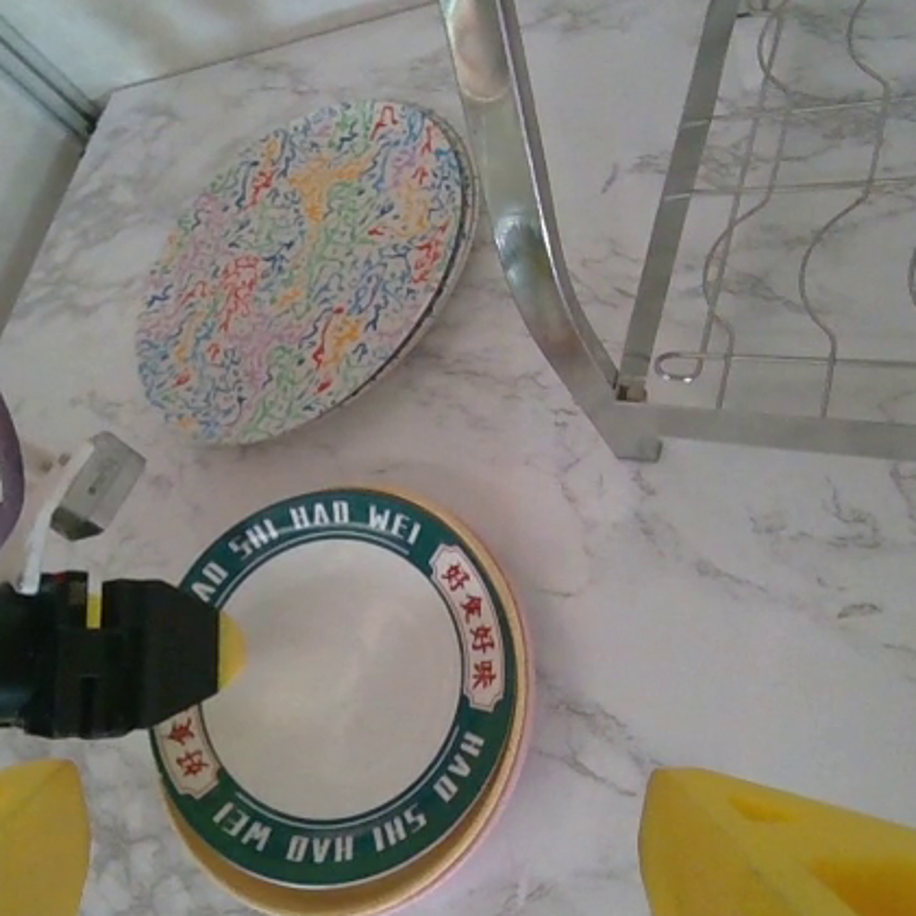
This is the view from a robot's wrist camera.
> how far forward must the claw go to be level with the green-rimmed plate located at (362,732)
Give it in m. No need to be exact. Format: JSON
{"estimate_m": 0.26}
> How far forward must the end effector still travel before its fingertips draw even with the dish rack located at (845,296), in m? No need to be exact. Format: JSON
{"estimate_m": 0.30}
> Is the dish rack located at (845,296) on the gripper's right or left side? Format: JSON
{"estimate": "right"}
